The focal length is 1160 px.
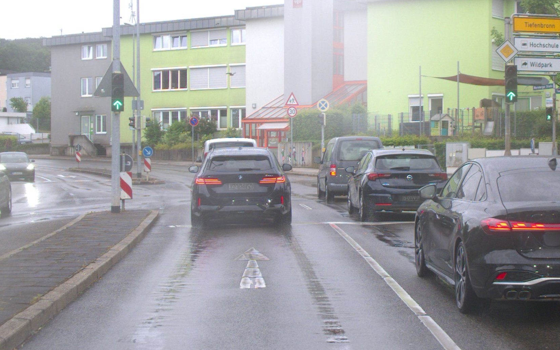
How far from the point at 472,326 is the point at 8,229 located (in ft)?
44.7

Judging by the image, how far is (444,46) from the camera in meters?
72.5

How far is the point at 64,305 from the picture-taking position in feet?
34.2

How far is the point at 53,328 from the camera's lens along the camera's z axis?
31.3 feet

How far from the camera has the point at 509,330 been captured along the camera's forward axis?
9.59m

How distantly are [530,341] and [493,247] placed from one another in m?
0.80

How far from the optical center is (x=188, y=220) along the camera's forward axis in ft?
76.8

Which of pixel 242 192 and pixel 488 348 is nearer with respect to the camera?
pixel 488 348

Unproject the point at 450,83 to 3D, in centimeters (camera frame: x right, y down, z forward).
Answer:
(1062, -566, 7233)

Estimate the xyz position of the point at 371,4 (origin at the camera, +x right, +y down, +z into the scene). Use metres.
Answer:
(6.19, -11.49, 78.44)

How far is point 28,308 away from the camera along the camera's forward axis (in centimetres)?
985

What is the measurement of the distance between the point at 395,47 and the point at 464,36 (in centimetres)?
502

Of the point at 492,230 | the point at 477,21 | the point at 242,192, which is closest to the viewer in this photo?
the point at 492,230

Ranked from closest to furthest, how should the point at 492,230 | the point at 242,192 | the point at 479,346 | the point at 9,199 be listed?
1. the point at 479,346
2. the point at 492,230
3. the point at 242,192
4. the point at 9,199

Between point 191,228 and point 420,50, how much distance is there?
177 feet

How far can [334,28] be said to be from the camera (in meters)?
77.2

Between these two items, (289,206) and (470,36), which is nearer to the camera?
(289,206)

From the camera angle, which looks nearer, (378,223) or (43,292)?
(43,292)

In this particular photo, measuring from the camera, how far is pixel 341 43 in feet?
256

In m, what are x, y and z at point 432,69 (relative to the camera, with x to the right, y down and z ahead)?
(9.61, -6.58, 72.92)

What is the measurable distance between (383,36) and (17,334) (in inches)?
2670

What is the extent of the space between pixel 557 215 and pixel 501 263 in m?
0.60

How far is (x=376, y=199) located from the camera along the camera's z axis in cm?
2240
